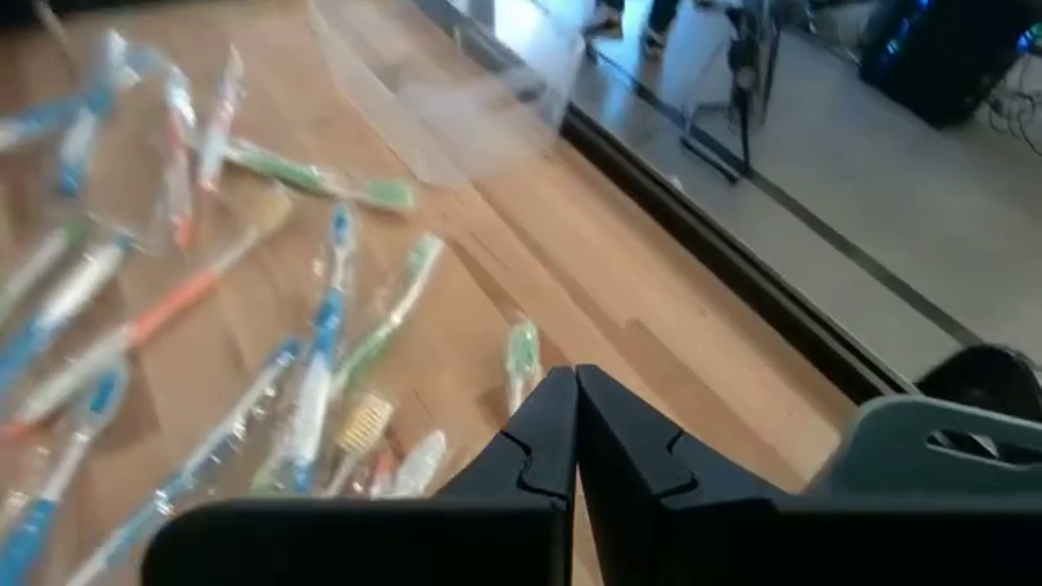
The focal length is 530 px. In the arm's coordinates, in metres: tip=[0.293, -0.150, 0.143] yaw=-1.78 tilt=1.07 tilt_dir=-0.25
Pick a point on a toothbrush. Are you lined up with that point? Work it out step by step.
Toothbrush: pixel (23, 546)
Spot straight below the gripper: (529, 568)
Offset right in the picture ≈ -0.204 m
Offset up in the picture ≈ 0.001 m
Picture right, in the arm's axes = (cos(yaw), sin(yaw)) = (cos(-1.78), sin(-1.78)) = (-0.208, -0.978)
Picture up, in the arm's axes = (-sin(yaw), cos(yaw)) = (0.978, -0.208)
Move = offset right × picture right + offset up × picture up = -0.204 × (-0.208, -0.978) + 0.001 × (0.978, -0.208) = (0.043, 0.199) m
Goal = tip + move = (0.293, -0.150) + (0.043, 0.199) = (0.336, 0.049) m
Length of the move = √(0.043² + 0.199²) = 0.204 m
Lined up (within 0.02 m)? 0.204 ≥ 0.02, so no
